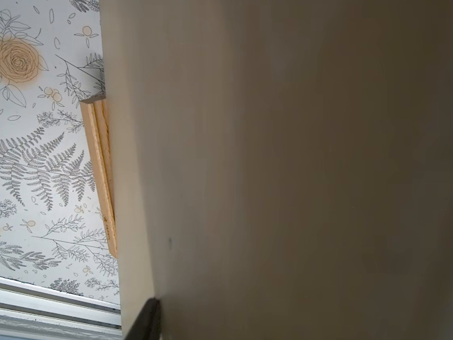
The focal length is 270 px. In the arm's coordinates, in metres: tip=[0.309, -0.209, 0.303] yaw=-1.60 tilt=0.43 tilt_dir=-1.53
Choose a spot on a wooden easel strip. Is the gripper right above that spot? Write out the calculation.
Wooden easel strip: at (93, 106)
Spot straight below the gripper: (107, 114)
Gap right in the image ≈ -0.013 m
Gap up in the image ≈ 0.010 m
Image right, in the arm's axes = (cos(yaw), sin(yaw)) = (cos(-1.60), sin(-1.60)) = (-0.029, -1.000)
Image up, in the arm's axes = (-sin(yaw), cos(yaw)) = (1.000, -0.029)
Move = gap right × image right + gap up × image up = -0.013 × (-0.029, -1.000) + 0.010 × (1.000, -0.029) = (0.010, 0.013) m
Target = tip + move = (0.309, -0.209) + (0.010, 0.013) = (0.319, -0.196) m
Distance to move = √(0.010² + 0.013²) = 0.016 m
Lined up (within 0.02 m)? 0.016 < 0.02, so yes
